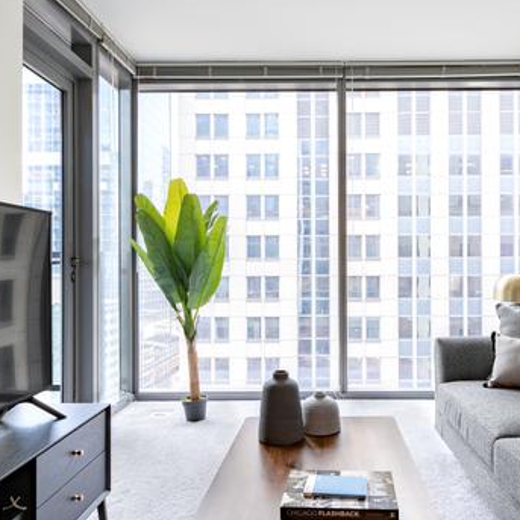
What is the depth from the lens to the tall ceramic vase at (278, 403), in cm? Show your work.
Edges: (281, 369), (281, 447)
Physical span parallel to the image plane: about 29.3 cm
Span in the image = 447 - 369 = 78 px
Focal length: about 550 px
Distance from the camera = focal length * physical span / span in the image = 550 * 29.3 / 78 = 206.6 cm
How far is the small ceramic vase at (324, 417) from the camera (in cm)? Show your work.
Edges: (321, 391), (321, 438)
Physical span parallel to the image plane: about 18.1 cm
Span in the image = 438 - 391 = 47 px
Distance from the camera = focal length * physical span / span in the image = 550 * 18.1 / 47 = 211.8 cm
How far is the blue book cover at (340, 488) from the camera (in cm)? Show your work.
Edges: (305, 485), (368, 487)
Physical span parallel to the image plane: about 18.2 cm
Span in the image = sqrt((368 - 305)^2 + (487 - 485)^2) = 63 px
Distance from the camera = focal length * physical span / span in the image = 550 * 18.2 / 63 = 158.9 cm
